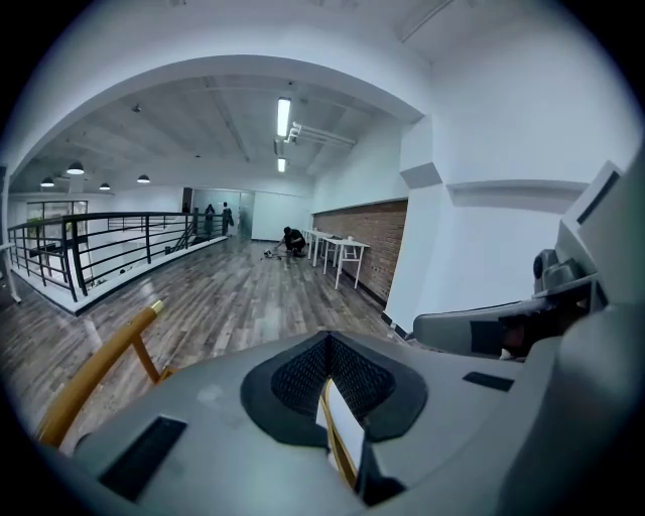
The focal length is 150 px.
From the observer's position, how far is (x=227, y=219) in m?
4.833

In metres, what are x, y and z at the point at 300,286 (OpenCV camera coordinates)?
(-0.389, 0.455, 2.328)

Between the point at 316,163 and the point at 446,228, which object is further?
the point at 316,163

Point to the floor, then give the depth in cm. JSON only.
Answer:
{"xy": [222, 293], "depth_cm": 170.9}

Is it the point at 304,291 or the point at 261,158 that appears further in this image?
the point at 261,158

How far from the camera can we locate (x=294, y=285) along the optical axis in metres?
2.325

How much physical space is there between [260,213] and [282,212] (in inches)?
32.09

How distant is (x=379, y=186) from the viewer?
1.997m

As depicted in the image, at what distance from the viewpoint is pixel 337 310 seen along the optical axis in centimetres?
175.5

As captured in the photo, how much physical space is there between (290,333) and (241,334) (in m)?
0.435

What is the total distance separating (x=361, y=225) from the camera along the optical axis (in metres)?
2.675

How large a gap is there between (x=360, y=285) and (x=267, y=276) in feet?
5.261

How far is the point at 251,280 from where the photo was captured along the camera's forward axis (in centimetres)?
224.6

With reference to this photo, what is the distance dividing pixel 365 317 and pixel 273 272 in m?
1.839

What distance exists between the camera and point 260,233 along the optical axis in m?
5.355

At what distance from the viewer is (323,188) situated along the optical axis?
467.2cm

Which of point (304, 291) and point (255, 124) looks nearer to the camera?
point (304, 291)

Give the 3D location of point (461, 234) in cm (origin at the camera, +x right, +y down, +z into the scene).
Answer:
(114.4, -19.7, 103.9)
